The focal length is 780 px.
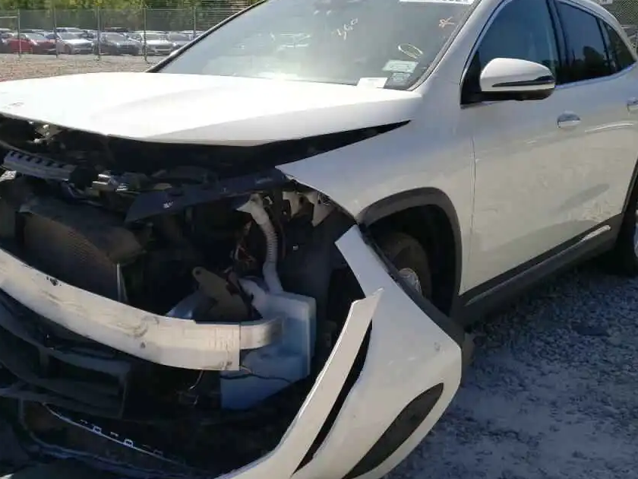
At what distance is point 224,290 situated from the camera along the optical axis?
2486mm

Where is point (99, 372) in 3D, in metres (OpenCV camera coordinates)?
(-0.75, 0.46, 2.66)

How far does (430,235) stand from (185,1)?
5683 centimetres

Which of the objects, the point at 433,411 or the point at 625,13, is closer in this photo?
the point at 433,411

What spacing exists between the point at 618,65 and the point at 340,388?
12.1 feet

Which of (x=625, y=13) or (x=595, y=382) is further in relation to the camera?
(x=625, y=13)

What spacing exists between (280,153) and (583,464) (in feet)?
6.00

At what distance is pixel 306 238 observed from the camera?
266 centimetres

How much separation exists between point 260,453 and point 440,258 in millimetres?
1252

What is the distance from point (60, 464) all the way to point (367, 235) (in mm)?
1273

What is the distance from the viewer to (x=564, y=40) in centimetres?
456

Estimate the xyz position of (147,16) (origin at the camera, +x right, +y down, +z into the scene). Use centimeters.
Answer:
(-791, -1031, 3554)

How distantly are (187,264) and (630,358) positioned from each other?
280 cm

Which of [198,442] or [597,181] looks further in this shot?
[597,181]

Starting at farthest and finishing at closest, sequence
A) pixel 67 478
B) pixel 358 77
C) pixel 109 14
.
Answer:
pixel 109 14
pixel 358 77
pixel 67 478

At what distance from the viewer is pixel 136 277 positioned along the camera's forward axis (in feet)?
8.45

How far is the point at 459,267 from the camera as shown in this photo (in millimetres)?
3394

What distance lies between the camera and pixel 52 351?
269cm

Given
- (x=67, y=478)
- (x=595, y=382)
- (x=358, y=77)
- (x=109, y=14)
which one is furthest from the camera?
(x=109, y=14)

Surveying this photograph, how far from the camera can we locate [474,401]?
149 inches

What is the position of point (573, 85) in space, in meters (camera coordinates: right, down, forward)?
(1.40, -0.86, 4.44)

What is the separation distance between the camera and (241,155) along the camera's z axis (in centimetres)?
260

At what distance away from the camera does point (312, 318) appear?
2565 millimetres
